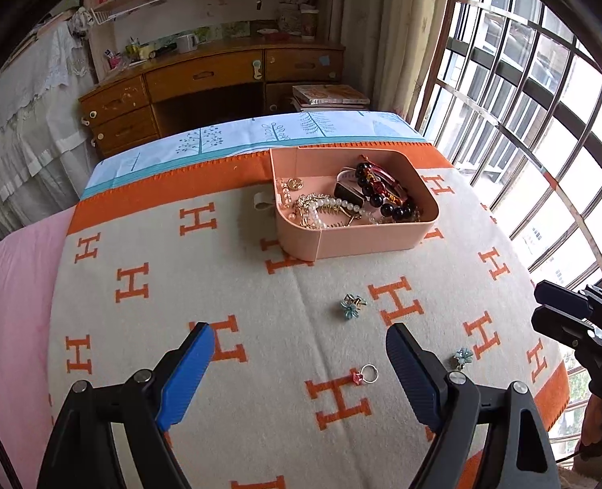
Question: Depth reading at the spot at (333,399) in inches? No need to be exact. Format: JSON
Answer: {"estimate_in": 7}

Question: camera to the spot at (214,448) longer than camera to the spot at (156,378)? Format: JSON
Answer: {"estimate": true}

Question: So how far away from us is the H-patterned blanket at pixel (227,278) in this picture in inches? No need to be exact. Format: JSON
Answer: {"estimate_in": 9}

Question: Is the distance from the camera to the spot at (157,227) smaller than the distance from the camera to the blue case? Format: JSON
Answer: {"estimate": null}

Question: Give me the range from the camera to the pink box. [inches] No need to be exact. Format: JSON
Answer: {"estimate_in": 9}

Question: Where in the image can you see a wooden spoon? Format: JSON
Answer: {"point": null}

